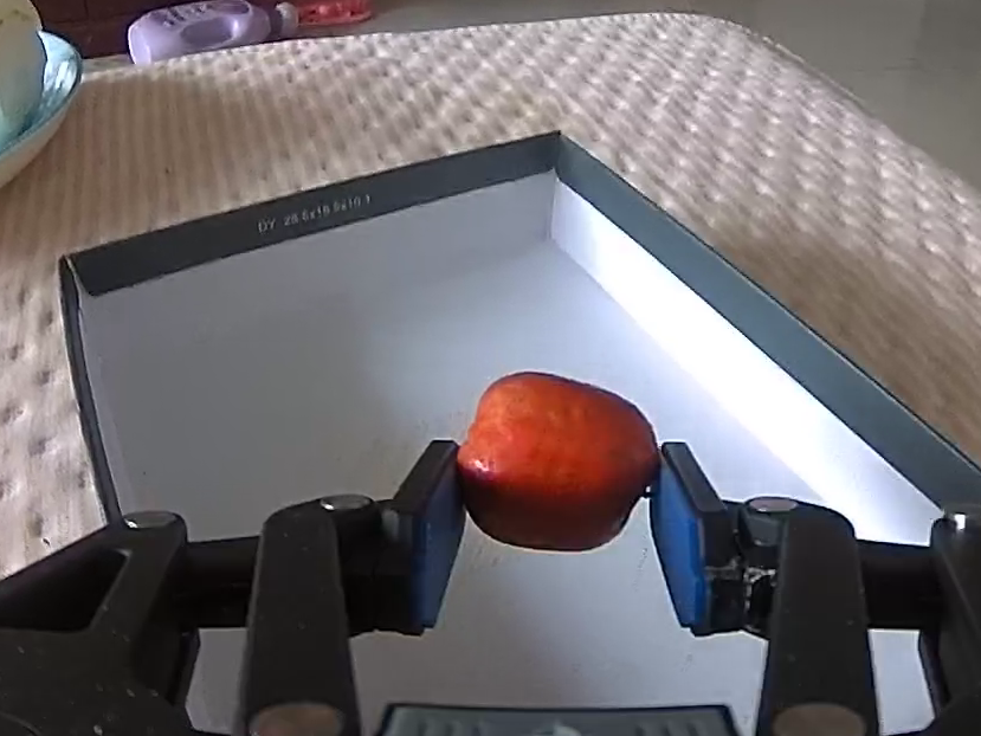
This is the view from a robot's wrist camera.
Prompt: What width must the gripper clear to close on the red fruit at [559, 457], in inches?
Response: I'd put it at 1.2 in.

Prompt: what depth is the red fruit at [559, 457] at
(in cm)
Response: The depth is 13.6 cm.

